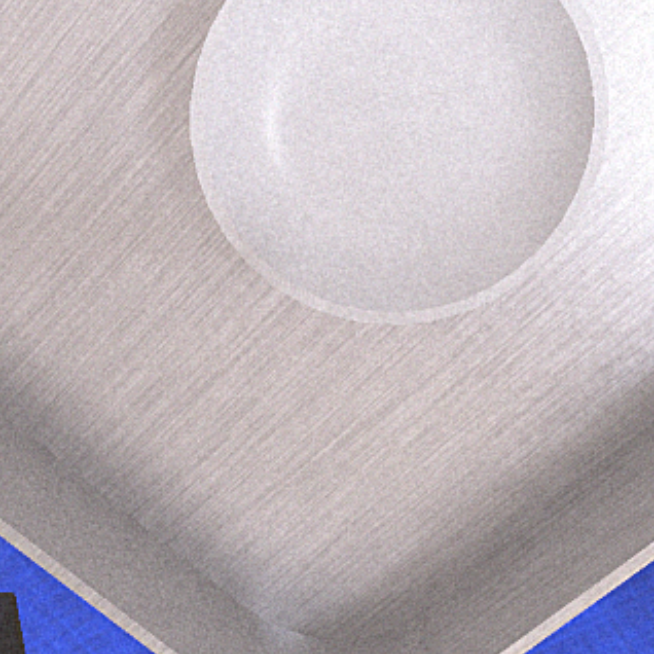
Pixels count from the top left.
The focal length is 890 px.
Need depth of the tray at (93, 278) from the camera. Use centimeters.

Looks like 22.4 centimeters.

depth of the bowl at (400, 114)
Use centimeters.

Approximately 20.2 centimeters.

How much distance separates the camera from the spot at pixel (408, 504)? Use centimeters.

Around 24.6 centimeters.

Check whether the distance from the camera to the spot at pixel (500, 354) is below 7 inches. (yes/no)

no

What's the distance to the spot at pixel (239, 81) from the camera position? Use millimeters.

Its depth is about 195 millimeters.

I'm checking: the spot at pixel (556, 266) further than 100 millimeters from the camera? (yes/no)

yes

